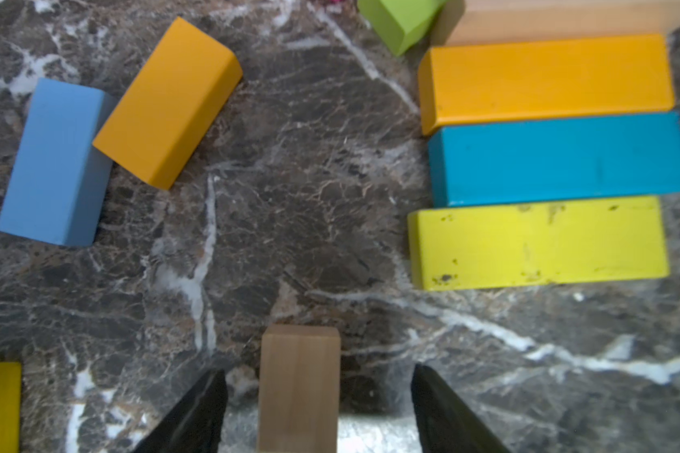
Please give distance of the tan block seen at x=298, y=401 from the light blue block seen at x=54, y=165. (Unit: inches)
5.0
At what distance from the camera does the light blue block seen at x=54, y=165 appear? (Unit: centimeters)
10.8
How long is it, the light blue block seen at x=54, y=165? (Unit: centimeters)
6.0
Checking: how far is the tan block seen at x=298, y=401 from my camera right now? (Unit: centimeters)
9.8
